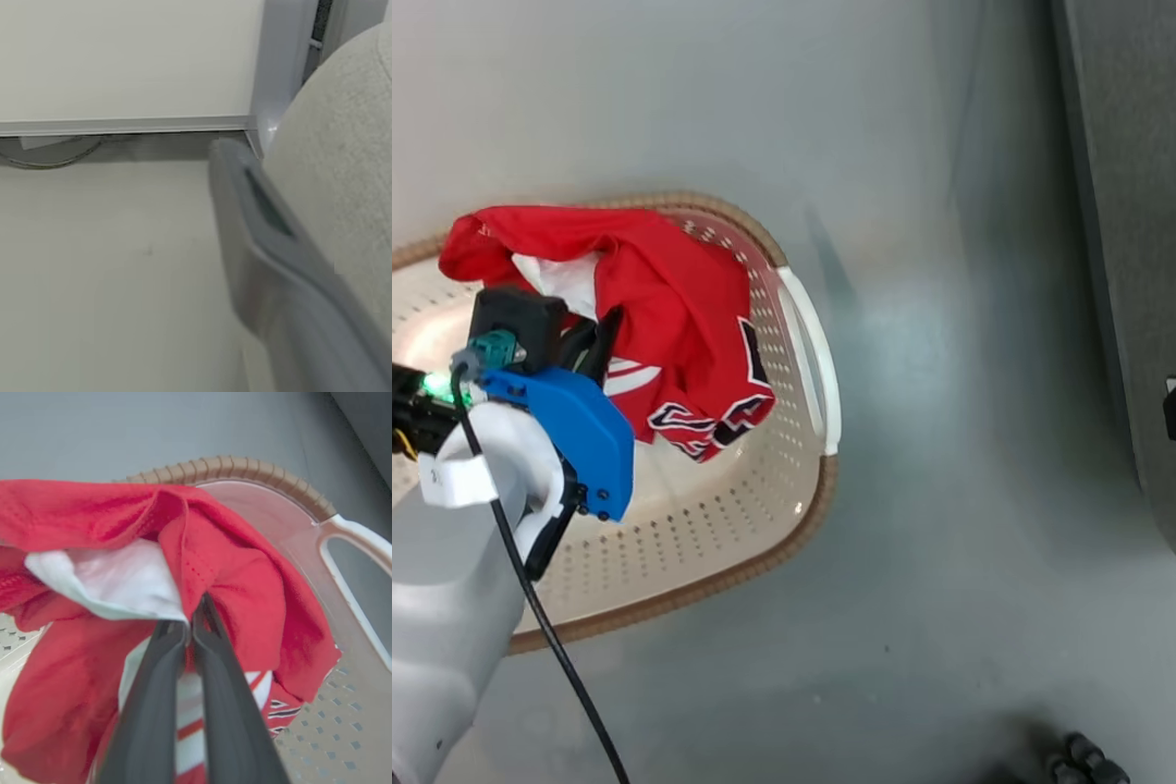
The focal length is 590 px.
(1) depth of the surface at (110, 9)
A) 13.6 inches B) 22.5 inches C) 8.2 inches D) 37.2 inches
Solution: B) 22.5 inches
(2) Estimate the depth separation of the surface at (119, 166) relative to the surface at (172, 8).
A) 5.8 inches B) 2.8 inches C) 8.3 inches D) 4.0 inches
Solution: A) 5.8 inches
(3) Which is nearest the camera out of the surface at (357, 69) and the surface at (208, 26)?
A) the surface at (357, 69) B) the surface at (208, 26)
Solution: A) the surface at (357, 69)
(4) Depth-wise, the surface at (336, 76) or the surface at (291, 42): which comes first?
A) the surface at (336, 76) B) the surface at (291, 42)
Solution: A) the surface at (336, 76)
